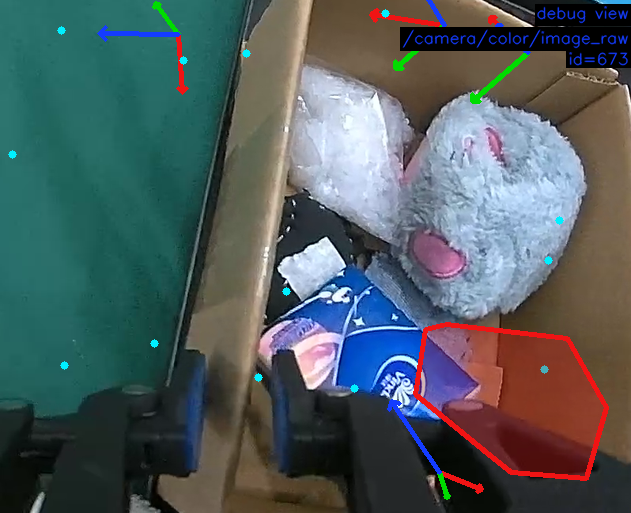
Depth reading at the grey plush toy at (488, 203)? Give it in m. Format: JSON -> {"result_m": 0.208}
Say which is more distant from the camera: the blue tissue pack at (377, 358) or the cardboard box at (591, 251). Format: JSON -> {"result": "cardboard box"}
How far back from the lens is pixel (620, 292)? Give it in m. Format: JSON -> {"result_m": 0.208}
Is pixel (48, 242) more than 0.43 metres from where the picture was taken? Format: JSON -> {"result": false}
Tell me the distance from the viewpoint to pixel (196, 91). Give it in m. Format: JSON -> {"result_m": 0.264}
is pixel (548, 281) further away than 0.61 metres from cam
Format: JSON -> {"result": false}
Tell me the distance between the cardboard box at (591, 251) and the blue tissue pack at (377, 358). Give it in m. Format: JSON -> {"result_m": 0.106}
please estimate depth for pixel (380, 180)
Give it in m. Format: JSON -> {"result_m": 0.235}
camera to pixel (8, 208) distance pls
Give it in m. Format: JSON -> {"result_m": 0.223}
